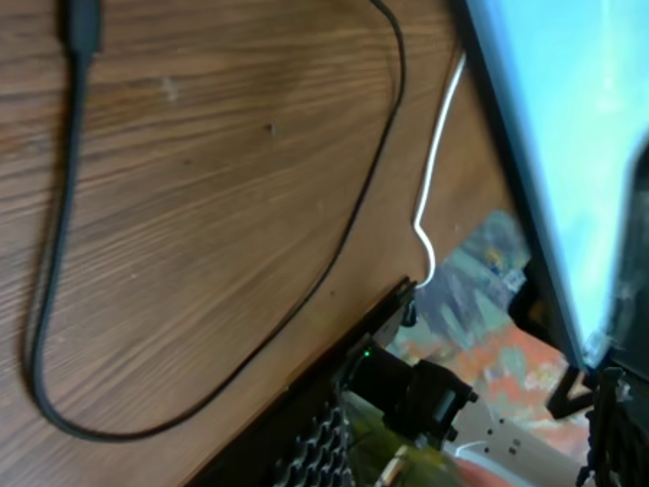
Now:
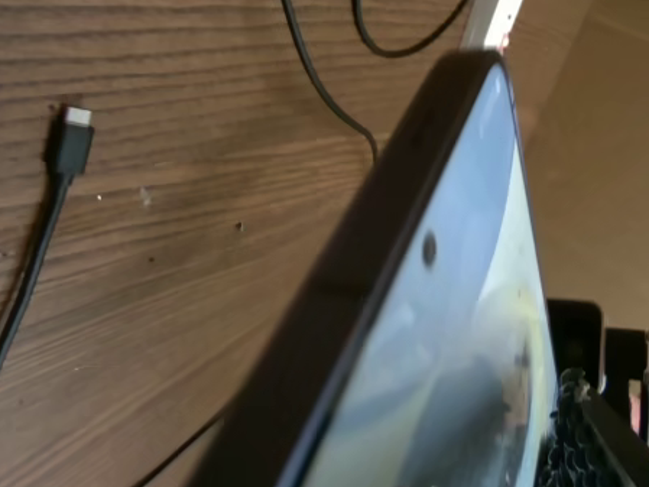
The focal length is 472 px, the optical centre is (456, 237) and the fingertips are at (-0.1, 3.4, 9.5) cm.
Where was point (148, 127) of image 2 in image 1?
[160, 5]
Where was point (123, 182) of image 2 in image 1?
[144, 70]
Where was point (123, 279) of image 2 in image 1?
[163, 181]
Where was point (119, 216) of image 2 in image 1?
[146, 109]
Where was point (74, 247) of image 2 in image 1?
[106, 143]
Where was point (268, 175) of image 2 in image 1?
[292, 70]
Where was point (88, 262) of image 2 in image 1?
[124, 161]
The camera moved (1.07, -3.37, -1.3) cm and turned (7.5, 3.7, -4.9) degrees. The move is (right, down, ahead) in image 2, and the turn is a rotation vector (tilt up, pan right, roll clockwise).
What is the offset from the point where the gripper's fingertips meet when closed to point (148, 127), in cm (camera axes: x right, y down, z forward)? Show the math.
Match in image 1: (160, 5)
Lens distortion: small
Corrected for the turn = (160, 5) rotated by (-7.5, -3.7, 4.9) degrees = (153, 45)
Disparity in y = 45 - 127 = -82 px
Pixels from centre = 45 - 237 = -192 px
Depth = (focal length · move down - pixels from centre · move ahead) / disparity = (472 · (-3.37) - (-192) · (-1.3)) / (-82) = (-1590.64 - 249.6) / (-82) = -1840.24 / (-82) = 22.4 cm
Right of the camera ≈ -14.9 cm
Down from the camera ≈ -5.3 cm
From the fingertips = (right, down, depth) - fingertips = (-14.9, -5.3, 22.4) - (-0.1, 3.4, 9.5) = (-14.8, -8.7, 12.9) cm
Between the fingers? no
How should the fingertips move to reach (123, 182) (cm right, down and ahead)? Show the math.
Match in image 1: (144, 70)
Lens distortion: small
Corrected for the turn = (144, 70) rotated by (-7.5, -3.7, 4.9) degrees = (126, 104)
Disparity in y = 104 - 182 = -78 px
Pixels from centre = 104 - 237 = -133 px
Depth = (focal length · move down - pixels from centre · move ahead) / disparity = (472 · (-3.37) - (-133) · (-1.3)) / (-78) = (-1590.64 - 172.9) / (-78) = -1763.54 / (-78) = 22.6 cm
Right of the camera ≈ -16.2 cm
Down from the camera ≈ -2.7 cm
From the fingertips = (right, down, depth) - fingertips = (-16.2, -2.7, 22.6) - (-0.1, 3.4, 9.5) = (-16.1, -6.1, 13.1) cm
Between the fingers? no
